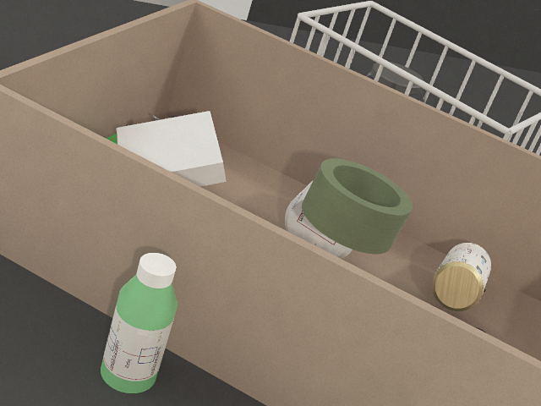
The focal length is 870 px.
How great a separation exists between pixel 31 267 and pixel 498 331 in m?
0.515

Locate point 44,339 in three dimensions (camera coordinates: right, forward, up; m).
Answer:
(-0.201, 0.773, -0.122)

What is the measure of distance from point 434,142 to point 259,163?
237 millimetres

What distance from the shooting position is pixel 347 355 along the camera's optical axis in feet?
2.376

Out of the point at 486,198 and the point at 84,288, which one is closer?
the point at 84,288

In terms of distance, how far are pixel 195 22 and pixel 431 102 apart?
553 millimetres

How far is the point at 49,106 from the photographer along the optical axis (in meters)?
0.893

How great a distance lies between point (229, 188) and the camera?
1.074m

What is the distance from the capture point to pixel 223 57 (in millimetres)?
1113

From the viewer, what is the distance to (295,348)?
2.443 feet

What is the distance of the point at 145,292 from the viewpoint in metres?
0.702

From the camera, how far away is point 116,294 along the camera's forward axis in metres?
0.808

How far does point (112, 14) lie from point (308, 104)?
0.500 m

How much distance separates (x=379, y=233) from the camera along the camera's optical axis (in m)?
0.854

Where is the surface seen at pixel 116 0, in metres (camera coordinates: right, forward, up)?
(-0.265, 1.492, 0.348)

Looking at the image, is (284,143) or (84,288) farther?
(284,143)

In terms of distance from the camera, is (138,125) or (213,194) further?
(138,125)

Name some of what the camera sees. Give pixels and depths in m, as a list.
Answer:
- box (178, 146): 0.904 m
- can (461, 277): 0.899 m
